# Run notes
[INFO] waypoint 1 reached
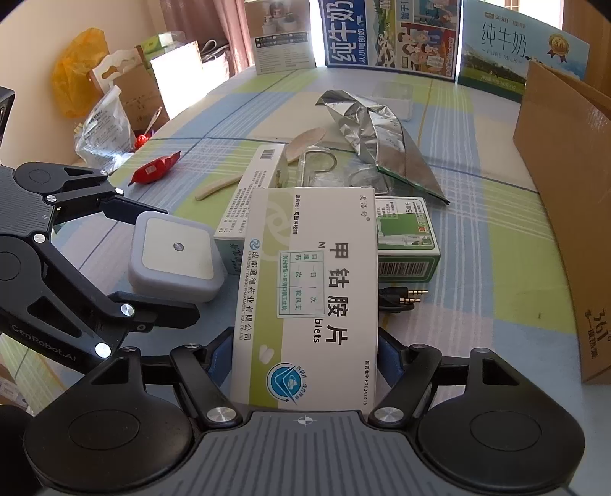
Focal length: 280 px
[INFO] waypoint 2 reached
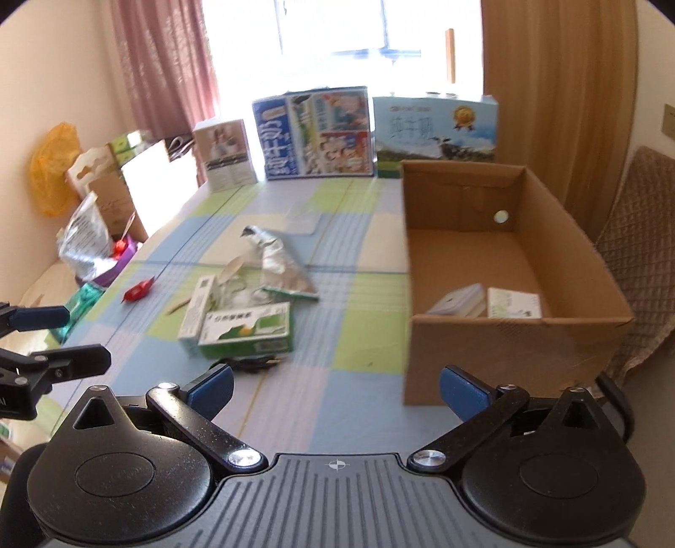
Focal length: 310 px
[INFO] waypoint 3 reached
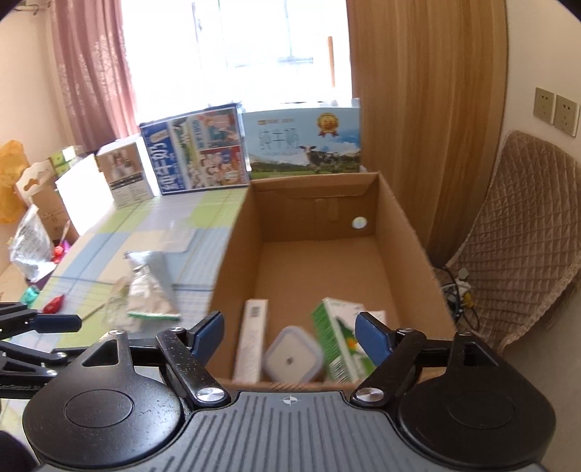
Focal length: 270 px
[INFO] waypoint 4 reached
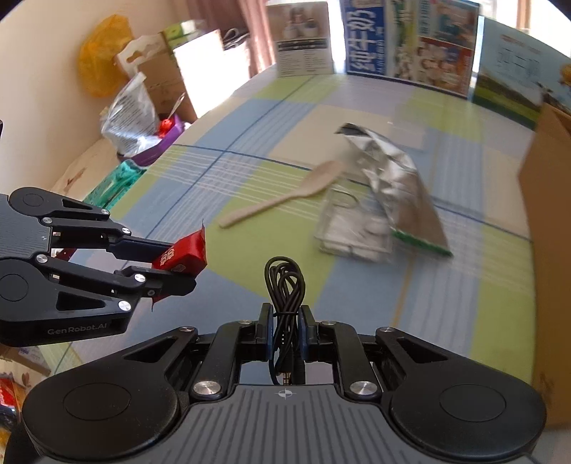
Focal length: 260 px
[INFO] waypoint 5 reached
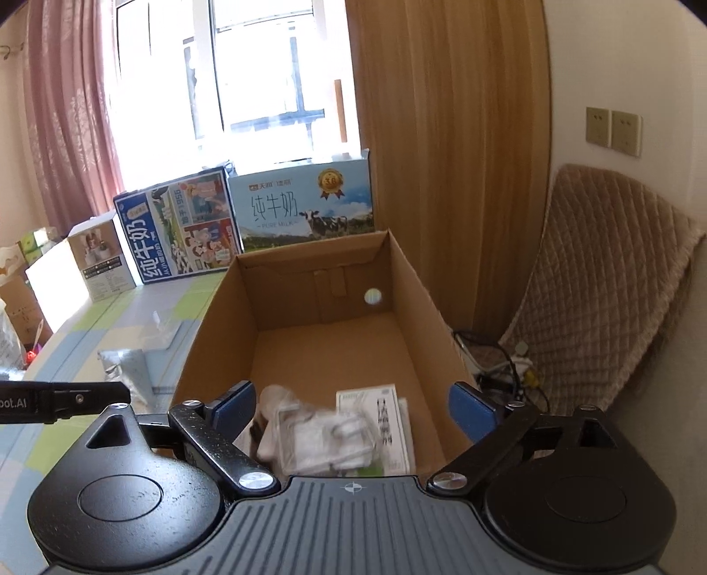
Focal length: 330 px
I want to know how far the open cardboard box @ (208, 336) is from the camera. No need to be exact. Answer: It's about 298 mm away.
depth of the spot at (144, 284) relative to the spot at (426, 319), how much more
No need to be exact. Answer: The spot at (144, 284) sits 378 mm further back.
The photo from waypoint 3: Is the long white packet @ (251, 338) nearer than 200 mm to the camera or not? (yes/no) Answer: No
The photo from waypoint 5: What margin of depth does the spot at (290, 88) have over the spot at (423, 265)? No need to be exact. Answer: 613 mm behind.
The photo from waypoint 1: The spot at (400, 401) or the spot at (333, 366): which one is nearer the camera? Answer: The spot at (400, 401) is closer.
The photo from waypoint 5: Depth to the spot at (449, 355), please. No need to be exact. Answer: I'd estimate 238 mm.
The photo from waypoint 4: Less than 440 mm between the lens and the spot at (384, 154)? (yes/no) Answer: Yes
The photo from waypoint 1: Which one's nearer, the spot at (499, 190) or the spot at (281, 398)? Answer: Going with the spot at (281, 398).
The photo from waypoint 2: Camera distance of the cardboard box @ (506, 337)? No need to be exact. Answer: Roughly 211 mm.
